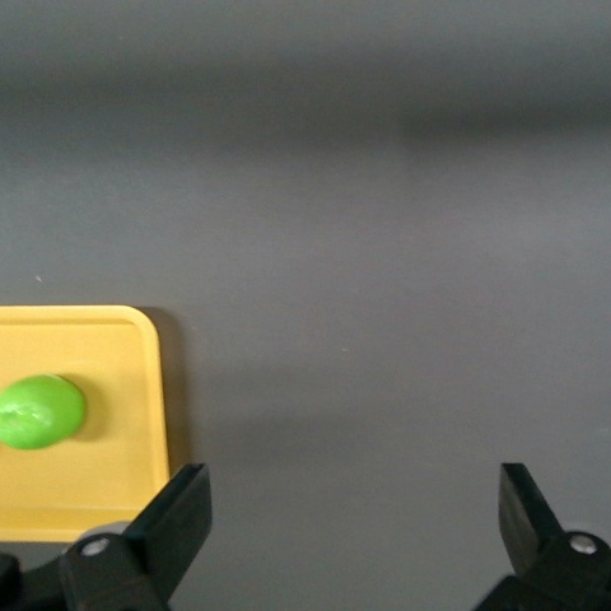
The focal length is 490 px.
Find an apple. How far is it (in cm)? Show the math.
Position in the image: (37, 413)
Edges: (23, 380), (50, 444)
Apparent span = sqrt((50 - 23)^2 + (444 - 380)^2) = 69 px
Real span ≈ 7.2 cm
Depth = focal length * real span / apparent span = 490 * 7.2 / 69 = 51.1 cm
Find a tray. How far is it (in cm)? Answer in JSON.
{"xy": [119, 381], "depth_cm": 54.4}
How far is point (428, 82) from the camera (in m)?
0.49
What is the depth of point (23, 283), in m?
0.54
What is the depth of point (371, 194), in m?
0.51
